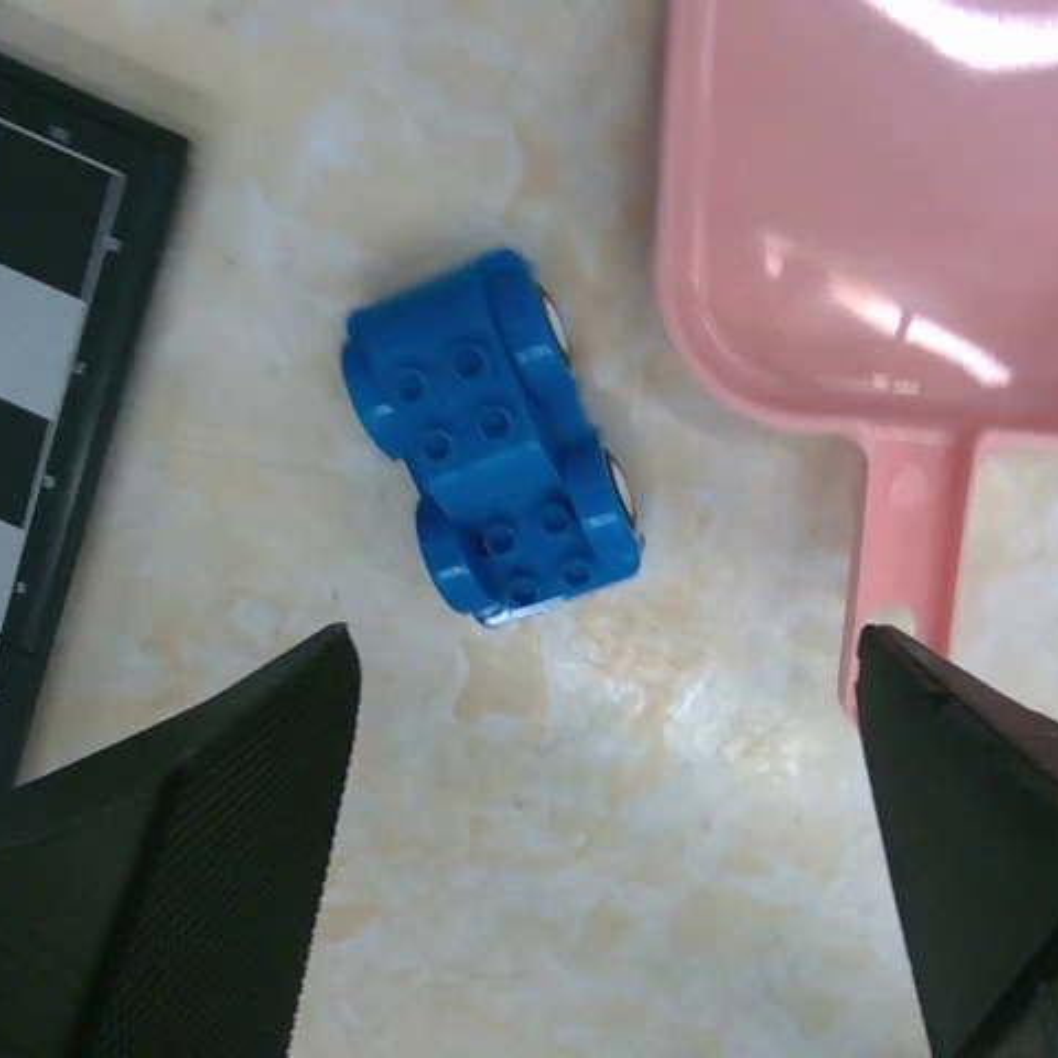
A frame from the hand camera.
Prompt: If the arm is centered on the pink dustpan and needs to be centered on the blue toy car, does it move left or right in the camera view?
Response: Left.

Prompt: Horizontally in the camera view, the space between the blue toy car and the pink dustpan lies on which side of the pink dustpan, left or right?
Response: Left.

